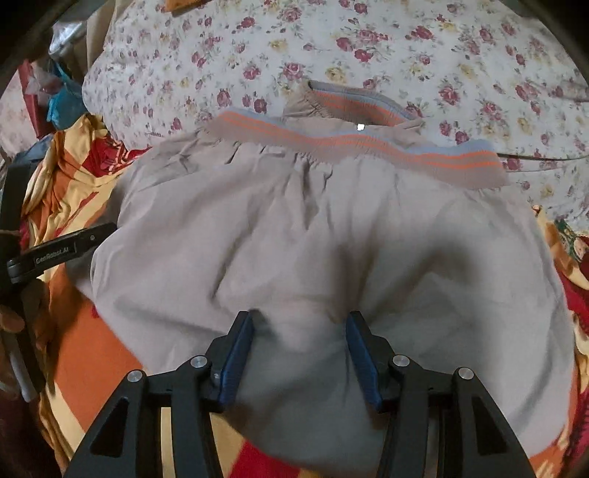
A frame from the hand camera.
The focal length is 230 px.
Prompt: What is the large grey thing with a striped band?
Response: A piece of clothing

Prompt: What is the distance between the camera and the orange-and-blue striped hem located at [368, 143]? [millimeters]
Response: 191 millimetres

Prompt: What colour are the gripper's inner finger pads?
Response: Dark blue

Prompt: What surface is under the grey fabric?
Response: It lies on a colourful patterned cloth in red, orange and yellow.

